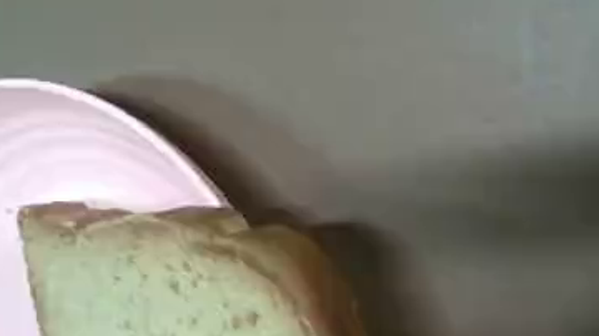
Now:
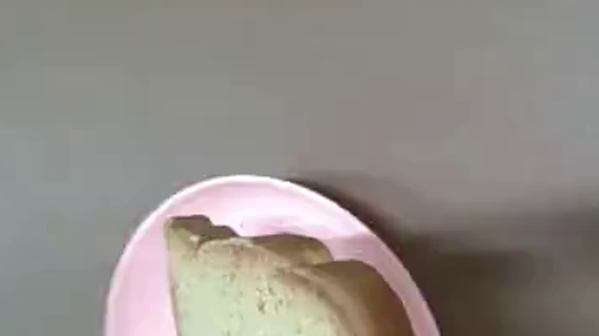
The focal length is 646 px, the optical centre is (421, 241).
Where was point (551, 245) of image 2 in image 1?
[405, 174]
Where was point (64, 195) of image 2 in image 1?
out of view
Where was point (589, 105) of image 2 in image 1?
out of view
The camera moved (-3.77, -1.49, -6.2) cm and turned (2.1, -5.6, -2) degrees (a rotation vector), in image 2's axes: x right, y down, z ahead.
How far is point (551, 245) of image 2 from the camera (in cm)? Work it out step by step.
In image 1: (405, 174)
Lens distortion: small
Without the rotation = (405, 174) rotated by (-2.1, 5.6, 2) degrees = (470, 198)
Disparity in x = 470 - 551 = -81 px
Pixels from centre = 470 - 421 = 49 px
Depth = (focal length · move right - pixels from centre · move ahead) / disparity = (646 · (-3.77) - 49 · (-6.2)) / (-81) = (-2435.42 - (-303.8)) / (-81) = -2131.62 / (-81) = 26.3 cm
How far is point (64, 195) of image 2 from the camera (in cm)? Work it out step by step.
In image 1: out of view, so can't triangulate
Depth ≈ 37.8 cm
